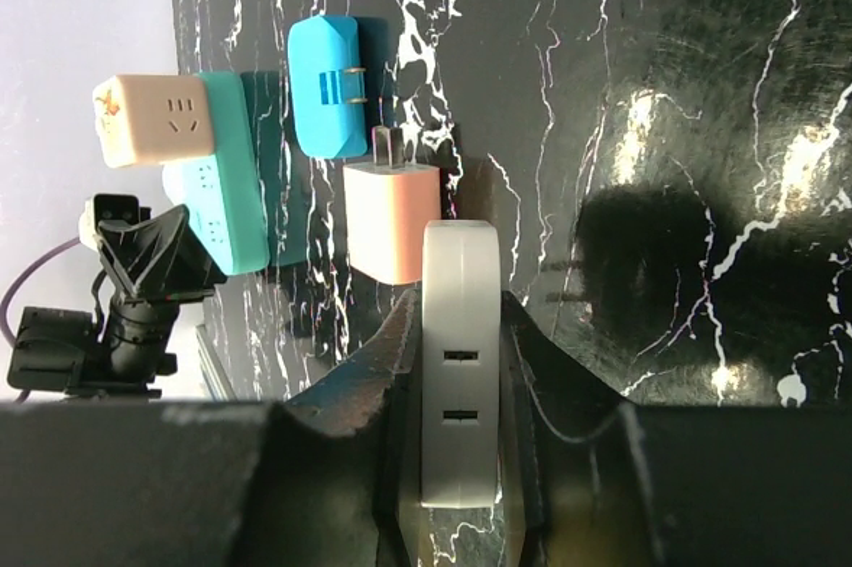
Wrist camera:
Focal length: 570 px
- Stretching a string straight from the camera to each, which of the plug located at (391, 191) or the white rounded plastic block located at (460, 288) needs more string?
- the plug
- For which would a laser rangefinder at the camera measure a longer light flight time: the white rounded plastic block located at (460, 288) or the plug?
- the plug
